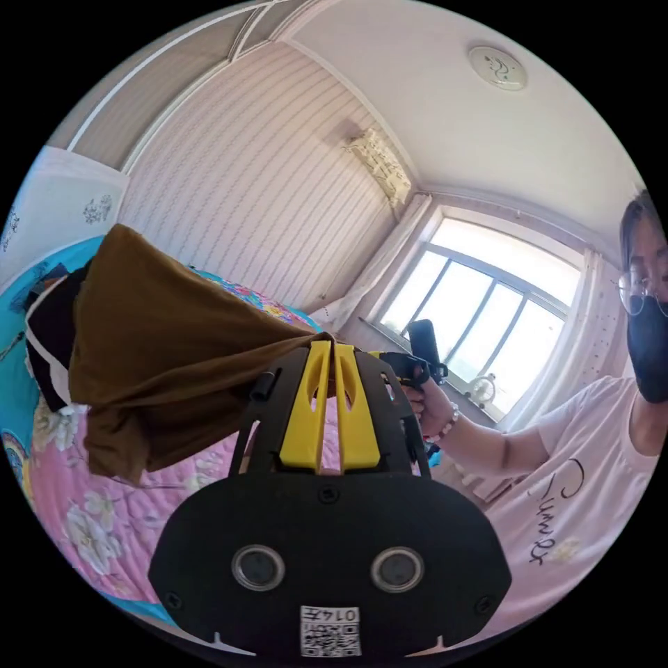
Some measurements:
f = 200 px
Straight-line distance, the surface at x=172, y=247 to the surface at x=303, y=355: 1.97 meters.
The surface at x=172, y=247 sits 1.21 meters from the camera.
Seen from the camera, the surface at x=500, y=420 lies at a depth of 1.25 meters.
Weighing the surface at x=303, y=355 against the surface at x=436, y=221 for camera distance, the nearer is the surface at x=303, y=355.
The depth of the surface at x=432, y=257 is 2.35 meters.
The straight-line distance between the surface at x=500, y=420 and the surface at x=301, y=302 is 2.44 meters.
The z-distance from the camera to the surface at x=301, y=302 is 2.34 meters.
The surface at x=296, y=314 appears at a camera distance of 2.09 meters.
